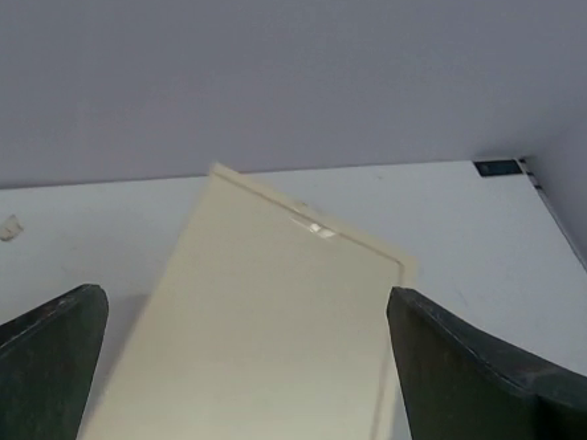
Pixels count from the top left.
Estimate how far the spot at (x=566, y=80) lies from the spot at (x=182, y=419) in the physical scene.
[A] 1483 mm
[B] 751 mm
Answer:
[B]
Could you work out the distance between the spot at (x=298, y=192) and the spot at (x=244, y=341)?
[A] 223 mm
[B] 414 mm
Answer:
[B]
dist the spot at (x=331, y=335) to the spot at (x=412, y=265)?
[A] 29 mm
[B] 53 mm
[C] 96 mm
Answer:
[C]
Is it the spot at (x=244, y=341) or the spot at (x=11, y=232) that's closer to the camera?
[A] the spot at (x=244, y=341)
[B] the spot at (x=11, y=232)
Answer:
[A]
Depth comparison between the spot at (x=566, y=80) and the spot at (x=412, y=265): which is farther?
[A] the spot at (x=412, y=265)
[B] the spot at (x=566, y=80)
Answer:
[B]
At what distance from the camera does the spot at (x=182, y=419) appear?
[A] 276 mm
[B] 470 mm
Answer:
[A]
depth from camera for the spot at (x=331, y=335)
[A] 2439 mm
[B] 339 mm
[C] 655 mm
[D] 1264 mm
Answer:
[B]
